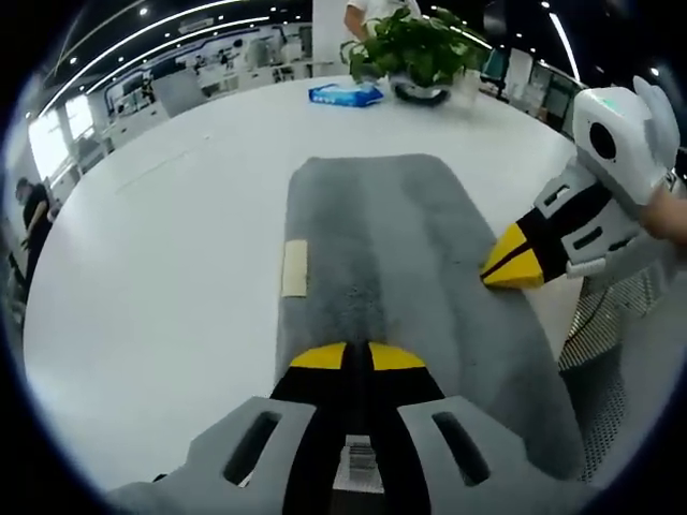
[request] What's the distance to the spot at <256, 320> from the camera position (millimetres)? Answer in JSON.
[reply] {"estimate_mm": 135}
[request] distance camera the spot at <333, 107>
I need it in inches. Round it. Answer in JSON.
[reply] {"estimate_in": 17}
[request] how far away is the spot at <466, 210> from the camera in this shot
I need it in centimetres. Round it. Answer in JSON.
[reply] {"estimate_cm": 20}
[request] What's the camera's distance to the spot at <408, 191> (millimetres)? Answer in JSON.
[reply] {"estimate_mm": 208}
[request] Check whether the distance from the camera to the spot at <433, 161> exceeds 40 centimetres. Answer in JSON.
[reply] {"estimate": false}
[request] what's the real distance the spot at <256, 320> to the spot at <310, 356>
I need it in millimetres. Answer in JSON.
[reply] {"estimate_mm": 59}
